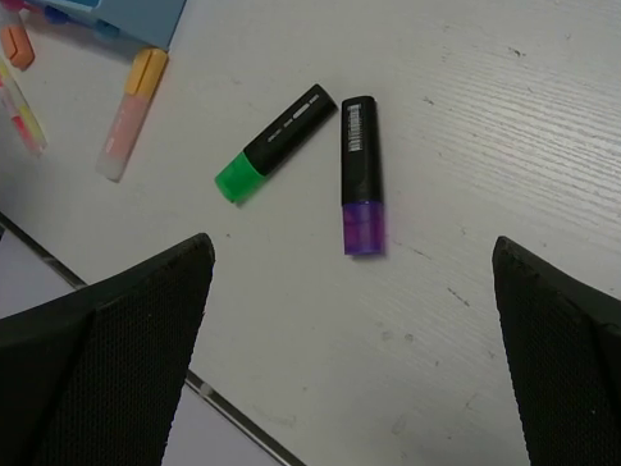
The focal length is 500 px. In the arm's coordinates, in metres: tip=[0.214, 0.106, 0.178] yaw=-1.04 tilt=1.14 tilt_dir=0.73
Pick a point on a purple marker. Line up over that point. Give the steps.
Purple marker: at (362, 190)
Going straight down, the gripper lands at: (472, 272)
Error right in the image ≈ -0.066 m
Error up in the image ≈ 0.052 m
Image right, in the arm's axes = (cos(yaw), sin(yaw)) = (cos(-1.04), sin(-1.04)) = (0.506, -0.862)
Image up, in the arm's axes = (-sin(yaw), cos(yaw)) = (0.862, 0.506)
Move = error right * image right + error up * image up = -0.066 * (0.506, -0.862) + 0.052 * (0.862, 0.506) = (0.011, 0.083) m
New position = tip + move = (0.214, 0.106) + (0.011, 0.083) = (0.225, 0.189) m
Length of the move = sqrt(0.011^2 + 0.083^2) = 0.084 m
Lined up already (within 0.02 m)? 0.084 >= 0.02, so no
